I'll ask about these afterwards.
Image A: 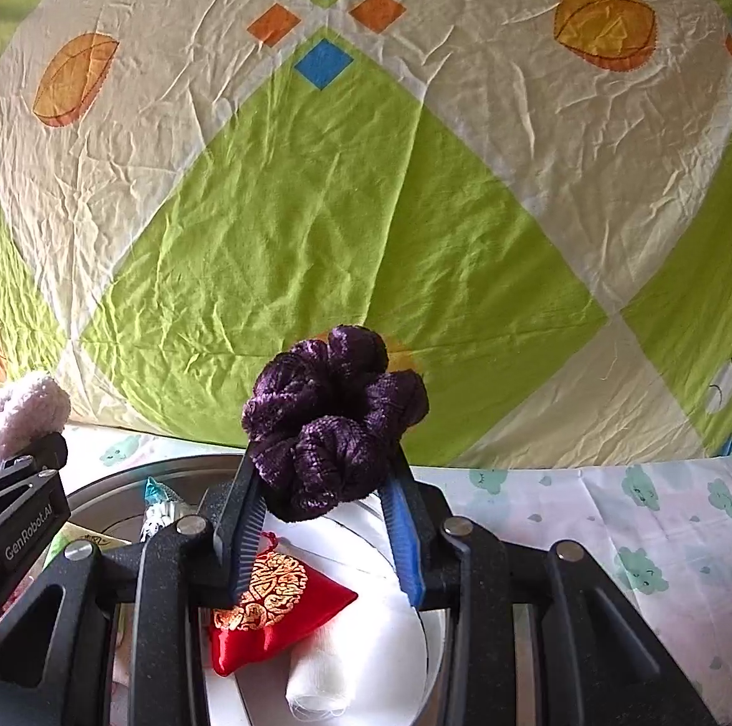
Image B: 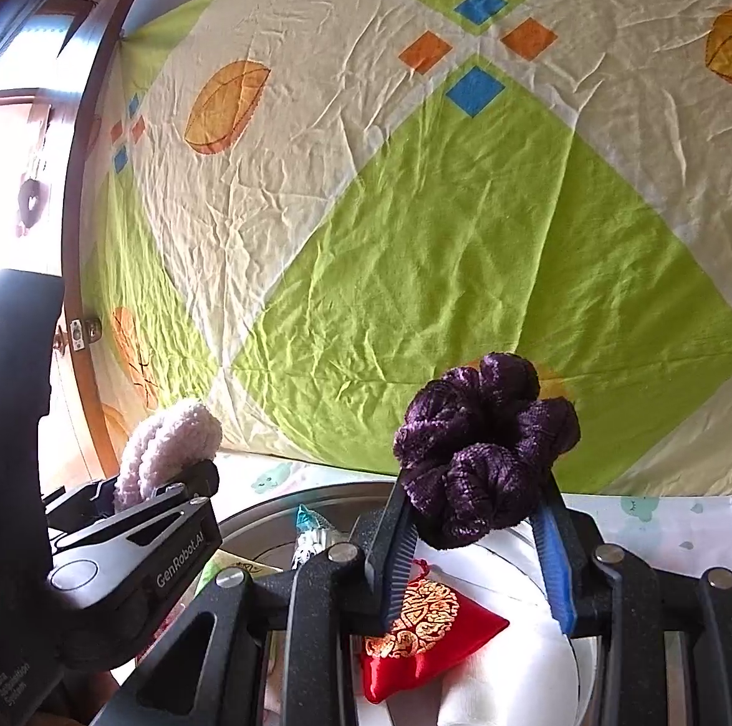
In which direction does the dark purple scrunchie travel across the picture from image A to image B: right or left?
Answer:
Right
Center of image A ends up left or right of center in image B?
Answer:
Right
